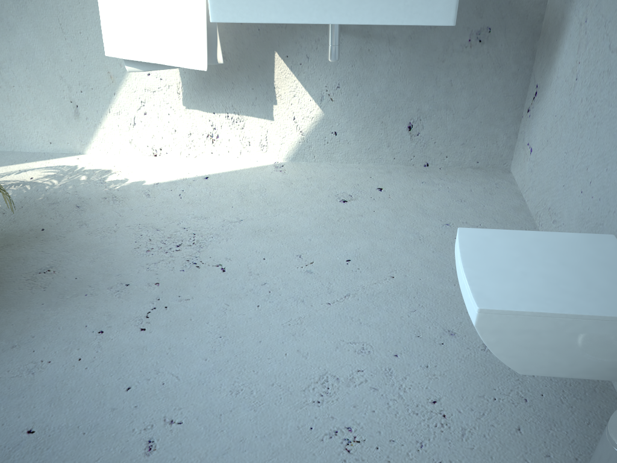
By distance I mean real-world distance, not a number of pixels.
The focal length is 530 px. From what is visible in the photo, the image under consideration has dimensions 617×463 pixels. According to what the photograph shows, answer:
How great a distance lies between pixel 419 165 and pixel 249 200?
796mm

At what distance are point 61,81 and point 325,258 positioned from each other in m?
1.47

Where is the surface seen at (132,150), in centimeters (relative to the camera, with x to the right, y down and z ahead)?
(-83, -38, 251)

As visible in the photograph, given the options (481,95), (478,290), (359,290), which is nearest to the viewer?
(478,290)

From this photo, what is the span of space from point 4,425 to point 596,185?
1665 millimetres

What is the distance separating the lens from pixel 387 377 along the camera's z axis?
1.39 m

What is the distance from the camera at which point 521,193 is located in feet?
7.19

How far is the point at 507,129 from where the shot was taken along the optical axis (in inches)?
89.5

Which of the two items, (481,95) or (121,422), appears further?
(481,95)

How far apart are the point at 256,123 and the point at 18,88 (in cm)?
108

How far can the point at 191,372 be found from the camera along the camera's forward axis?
1.40 metres

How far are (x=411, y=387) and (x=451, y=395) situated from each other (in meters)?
0.10

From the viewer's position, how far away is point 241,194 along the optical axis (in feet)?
7.23

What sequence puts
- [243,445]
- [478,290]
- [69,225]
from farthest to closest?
[69,225] > [243,445] > [478,290]

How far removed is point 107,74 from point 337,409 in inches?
69.8

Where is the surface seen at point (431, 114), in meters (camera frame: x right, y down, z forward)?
(0.52, -0.50, 2.27)

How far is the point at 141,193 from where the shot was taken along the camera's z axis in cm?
221

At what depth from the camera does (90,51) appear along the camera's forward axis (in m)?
2.27

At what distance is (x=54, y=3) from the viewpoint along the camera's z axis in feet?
7.13

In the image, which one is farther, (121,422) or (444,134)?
(444,134)

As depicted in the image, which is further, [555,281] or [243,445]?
[243,445]

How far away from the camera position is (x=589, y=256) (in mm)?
1146

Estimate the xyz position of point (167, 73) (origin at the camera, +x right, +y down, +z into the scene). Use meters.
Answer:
(-0.60, -0.68, 2.29)
